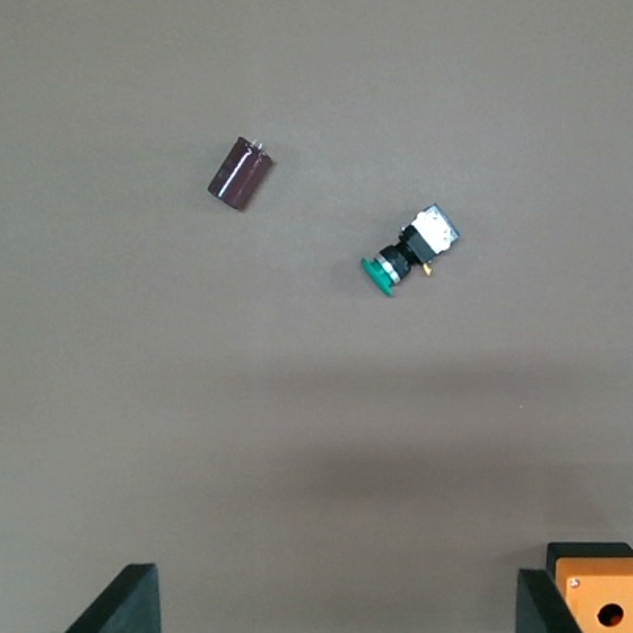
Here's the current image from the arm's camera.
Query: What is the remaining forward travel for the fingers to reach the dark purple cylinder?
Result: around 34.7 centimetres
Query: If the end effector should aim straight at the dark purple cylinder, what in-plane move is needed?
Result: left 10.0 centimetres / up 17.1 centimetres
